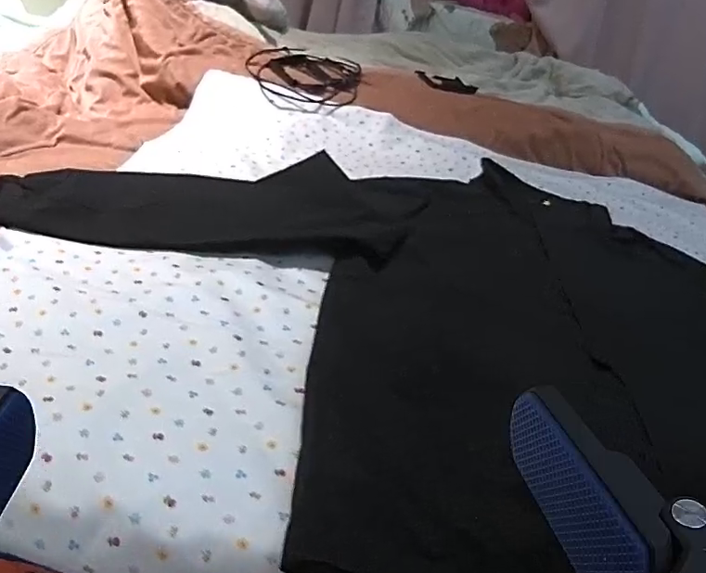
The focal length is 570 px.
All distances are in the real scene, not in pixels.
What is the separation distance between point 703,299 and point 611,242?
0.554ft

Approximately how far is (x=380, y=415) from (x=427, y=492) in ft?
0.23

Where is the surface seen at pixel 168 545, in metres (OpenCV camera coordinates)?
(-0.101, 0.154, 0.295)

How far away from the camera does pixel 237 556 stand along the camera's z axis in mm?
300

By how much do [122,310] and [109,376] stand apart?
81 mm

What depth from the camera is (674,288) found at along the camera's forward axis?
2.270ft

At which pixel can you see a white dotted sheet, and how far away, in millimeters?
(125,365), 398 millimeters

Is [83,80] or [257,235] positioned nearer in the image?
[257,235]

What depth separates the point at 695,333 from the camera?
600mm

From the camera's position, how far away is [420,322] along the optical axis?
0.52 m

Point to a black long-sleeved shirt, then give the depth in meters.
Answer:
(505, 349), 0.507 meters

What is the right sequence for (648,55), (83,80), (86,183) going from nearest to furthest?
1. (86,183)
2. (83,80)
3. (648,55)

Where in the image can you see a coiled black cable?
(301, 75)

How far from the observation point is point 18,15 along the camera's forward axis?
0.91 m

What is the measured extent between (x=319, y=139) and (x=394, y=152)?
0.430 ft

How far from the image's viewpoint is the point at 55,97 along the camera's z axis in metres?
0.81

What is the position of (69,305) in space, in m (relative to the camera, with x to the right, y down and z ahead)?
(-0.235, 0.020, 0.434)

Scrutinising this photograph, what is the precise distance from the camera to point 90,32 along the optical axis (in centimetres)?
93.6

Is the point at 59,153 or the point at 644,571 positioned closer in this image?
the point at 644,571

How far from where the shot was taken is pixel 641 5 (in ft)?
5.11
